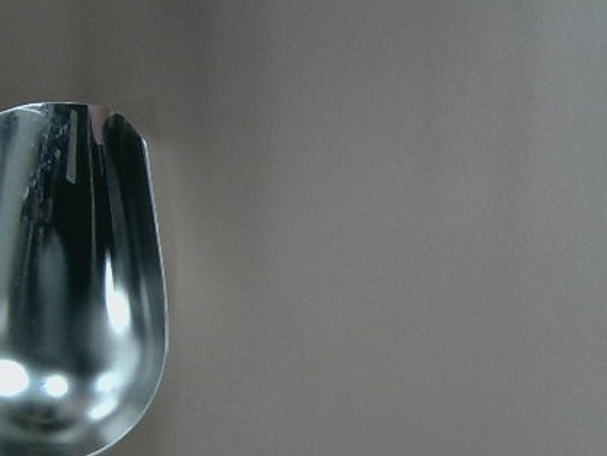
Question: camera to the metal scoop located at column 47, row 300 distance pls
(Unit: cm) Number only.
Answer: 27.4

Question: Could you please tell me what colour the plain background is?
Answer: Brownish grey

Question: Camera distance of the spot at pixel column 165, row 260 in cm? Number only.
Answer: 30.7

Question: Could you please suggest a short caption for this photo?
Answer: Shiny metal scoop against a plain background

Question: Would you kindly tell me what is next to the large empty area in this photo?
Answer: A shiny, curved metal scoop

